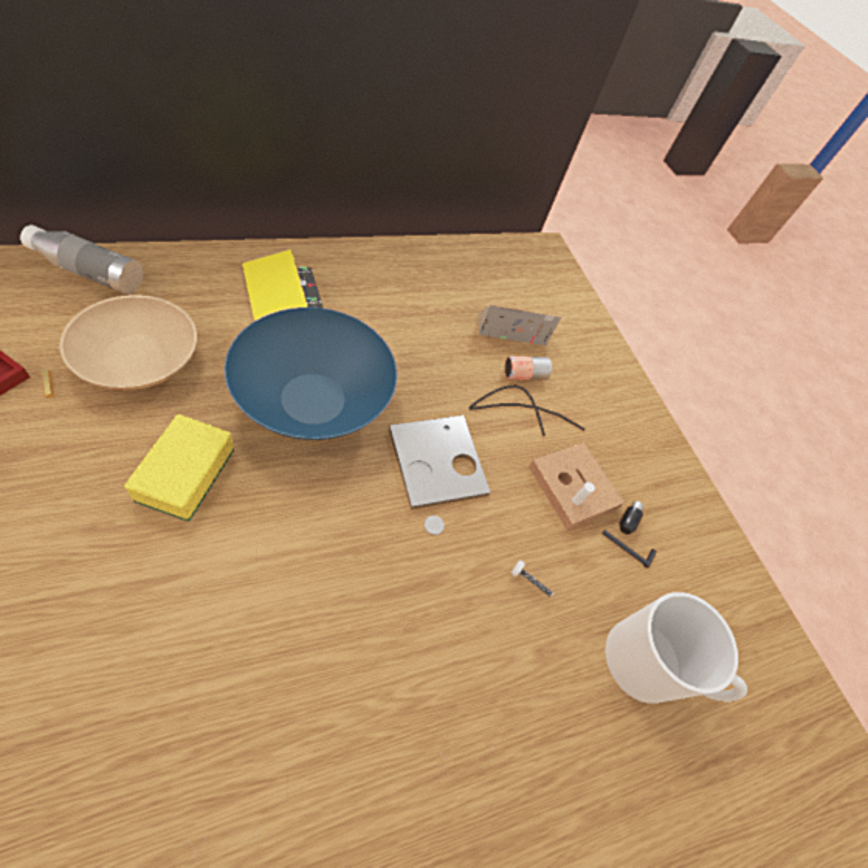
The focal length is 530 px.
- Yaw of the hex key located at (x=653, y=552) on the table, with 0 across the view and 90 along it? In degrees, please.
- 37 degrees
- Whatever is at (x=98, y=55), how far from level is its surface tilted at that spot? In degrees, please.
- 90 degrees
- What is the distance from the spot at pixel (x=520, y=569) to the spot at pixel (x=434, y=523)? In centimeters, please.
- 11.2 centimeters
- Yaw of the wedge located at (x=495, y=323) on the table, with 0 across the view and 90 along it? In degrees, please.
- 2 degrees
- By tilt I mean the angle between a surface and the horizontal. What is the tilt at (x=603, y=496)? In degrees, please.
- 0 degrees
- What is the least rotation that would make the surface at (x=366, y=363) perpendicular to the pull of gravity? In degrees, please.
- 45 degrees
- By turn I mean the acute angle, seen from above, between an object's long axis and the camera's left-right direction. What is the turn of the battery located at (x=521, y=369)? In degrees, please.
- 8 degrees
